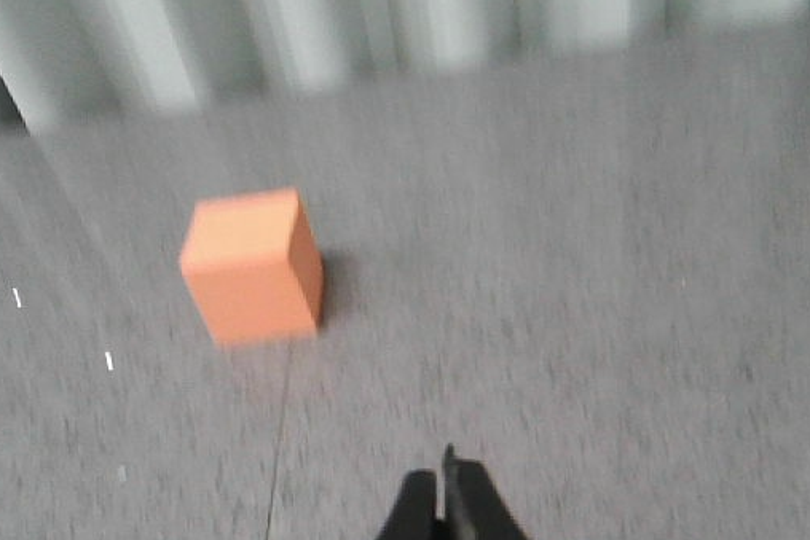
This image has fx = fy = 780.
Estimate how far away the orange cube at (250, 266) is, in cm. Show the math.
Physical size ~ 8.4 cm
Opposite edges: (240, 197), (262, 338)
Apparent size = sqrt((262 - 240)**2 + (338 - 197)**2) = 143 px
Distance from the camera = focal length * physical size / apparent size = 780 * 8.4 / 143 = 45.8 cm
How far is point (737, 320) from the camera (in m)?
0.416
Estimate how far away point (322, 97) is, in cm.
68.3
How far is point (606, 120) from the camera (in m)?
0.584
